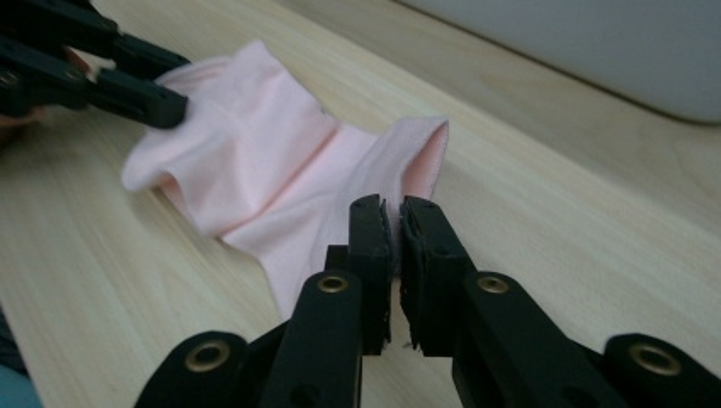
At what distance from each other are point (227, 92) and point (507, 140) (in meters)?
0.143

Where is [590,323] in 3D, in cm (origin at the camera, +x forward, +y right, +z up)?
(13.2, 8.3, -4.3)

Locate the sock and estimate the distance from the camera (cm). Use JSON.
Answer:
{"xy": [262, 160], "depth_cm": 17.3}

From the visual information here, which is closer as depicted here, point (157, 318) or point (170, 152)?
point (157, 318)

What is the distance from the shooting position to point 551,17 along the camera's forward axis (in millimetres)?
165

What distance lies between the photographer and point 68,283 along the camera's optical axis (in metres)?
0.171

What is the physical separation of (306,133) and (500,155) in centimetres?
9.0

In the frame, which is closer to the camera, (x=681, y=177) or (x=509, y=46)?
(x=681, y=177)

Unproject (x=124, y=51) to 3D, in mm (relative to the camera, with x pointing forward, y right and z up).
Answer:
(189, -121, 78)

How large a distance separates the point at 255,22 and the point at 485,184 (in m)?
0.186

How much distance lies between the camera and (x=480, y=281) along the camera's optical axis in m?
0.072

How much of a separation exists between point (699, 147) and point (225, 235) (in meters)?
0.209

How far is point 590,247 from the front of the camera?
0.144 m

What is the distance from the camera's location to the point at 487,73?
0.635ft

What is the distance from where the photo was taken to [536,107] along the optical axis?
17.9cm

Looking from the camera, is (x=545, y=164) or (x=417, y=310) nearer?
(x=417, y=310)

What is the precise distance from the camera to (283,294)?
0.147 m

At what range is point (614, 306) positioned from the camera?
13.3 centimetres
